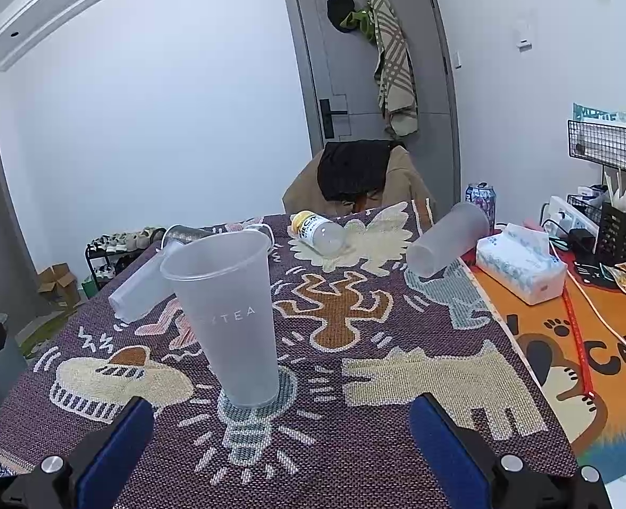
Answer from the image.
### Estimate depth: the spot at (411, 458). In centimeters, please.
Roughly 21.0 cm from the viewpoint.

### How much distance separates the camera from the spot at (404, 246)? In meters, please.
It's 0.608 m away.

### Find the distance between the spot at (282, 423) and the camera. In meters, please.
Around 0.260 m.

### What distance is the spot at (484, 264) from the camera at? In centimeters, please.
48.0 cm, roughly.

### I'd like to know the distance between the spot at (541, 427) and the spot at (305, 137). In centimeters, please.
I get 185.3 cm.

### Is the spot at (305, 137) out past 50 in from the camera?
yes

